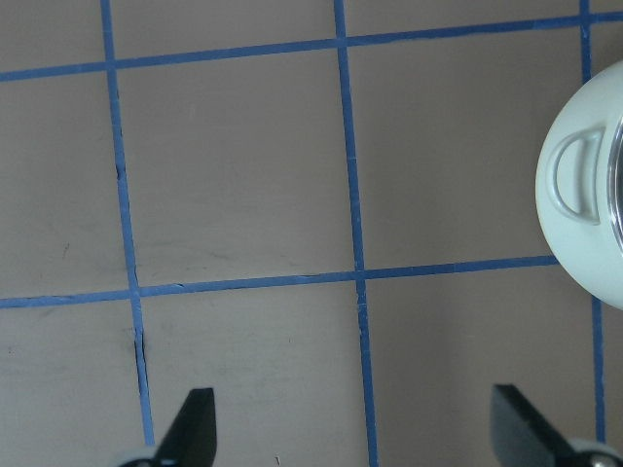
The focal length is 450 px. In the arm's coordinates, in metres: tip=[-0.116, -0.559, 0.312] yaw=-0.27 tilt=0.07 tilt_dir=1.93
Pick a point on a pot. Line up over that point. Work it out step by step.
Pot: at (580, 164)
Spot straight below the gripper: (339, 276)
Error right in the picture ≈ 0.186 m
Error up in the picture ≈ 0.101 m
Picture right, in the arm's axes = (cos(yaw), sin(yaw)) = (cos(-0.27), sin(-0.27)) = (0.964, -0.267)
Picture up, in the arm's axes = (-sin(yaw), cos(yaw)) = (0.267, 0.964)
Move = error right × picture right + error up × picture up = 0.186 × (0.964, -0.267) + 0.101 × (0.267, 0.964) = (0.206, 0.048) m
New position = tip + move = (-0.116, -0.559) + (0.206, 0.048) = (0.090, -0.511) m
Distance to move = √(0.206² + 0.048²) = 0.212 m
Lined up before moving (within 0.02 m)? 0.212 ≥ 0.02, so no
